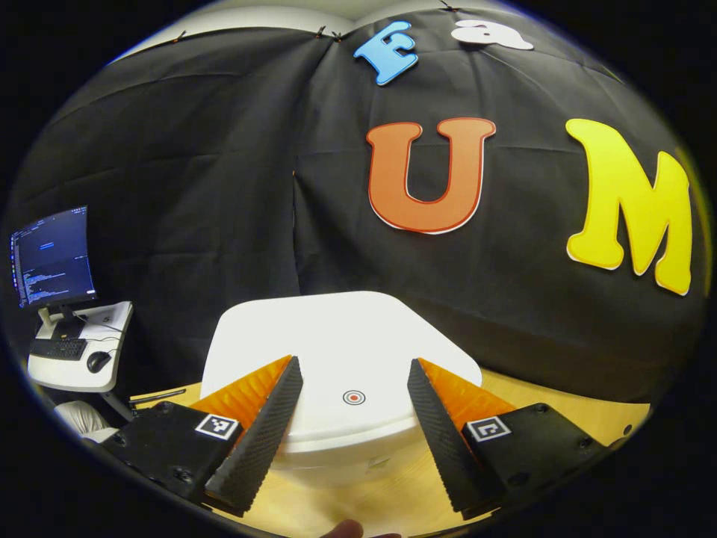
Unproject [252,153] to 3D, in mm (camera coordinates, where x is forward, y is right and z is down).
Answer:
(603, -328, -404)

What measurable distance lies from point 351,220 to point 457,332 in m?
0.398

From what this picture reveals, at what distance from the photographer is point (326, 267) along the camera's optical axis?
2.330 feet

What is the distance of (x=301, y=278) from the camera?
0.780 metres

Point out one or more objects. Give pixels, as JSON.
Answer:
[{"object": "wooden worktop", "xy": [588, 411]}, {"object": "white garbage bin", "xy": [342, 352]}]

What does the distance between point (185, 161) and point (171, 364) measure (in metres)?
0.809

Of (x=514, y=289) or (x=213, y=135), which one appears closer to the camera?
(x=514, y=289)

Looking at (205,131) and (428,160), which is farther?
(205,131)

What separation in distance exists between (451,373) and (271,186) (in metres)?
0.731

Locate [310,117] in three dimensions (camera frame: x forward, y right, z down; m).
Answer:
(0.617, -0.158, -0.556)

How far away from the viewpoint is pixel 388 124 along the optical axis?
46.4 centimetres

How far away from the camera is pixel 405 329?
0.224 m

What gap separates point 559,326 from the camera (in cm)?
30.2

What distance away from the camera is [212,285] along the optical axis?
665 mm

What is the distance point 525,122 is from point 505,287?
0.356 meters

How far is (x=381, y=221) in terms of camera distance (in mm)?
535

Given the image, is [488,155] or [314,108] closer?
[488,155]

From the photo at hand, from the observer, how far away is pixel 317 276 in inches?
29.68
